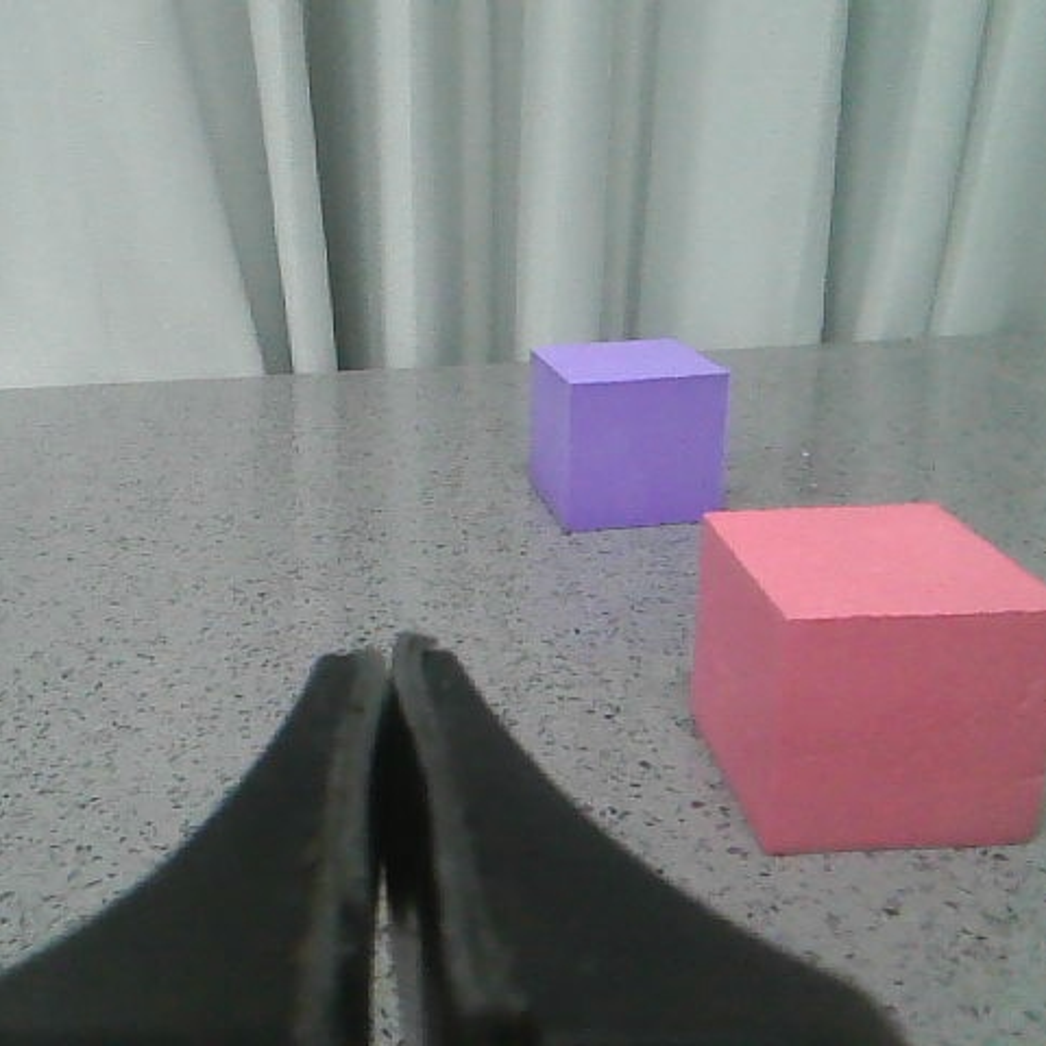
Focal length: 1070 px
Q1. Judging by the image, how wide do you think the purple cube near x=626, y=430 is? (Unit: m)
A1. 0.080 m

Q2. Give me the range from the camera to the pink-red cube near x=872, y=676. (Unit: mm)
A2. 224 mm

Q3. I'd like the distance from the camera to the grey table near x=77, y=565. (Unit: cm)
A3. 40.2 cm

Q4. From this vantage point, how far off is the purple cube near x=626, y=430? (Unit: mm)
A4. 400 mm

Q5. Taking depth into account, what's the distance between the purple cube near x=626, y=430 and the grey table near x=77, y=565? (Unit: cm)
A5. 21.2 cm

